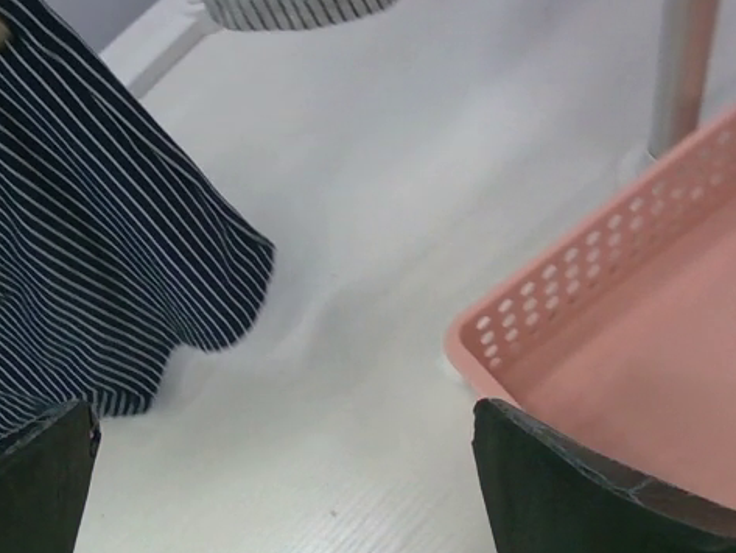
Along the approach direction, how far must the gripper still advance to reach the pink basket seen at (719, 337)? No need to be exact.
About 156 mm.

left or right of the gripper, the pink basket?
Right.

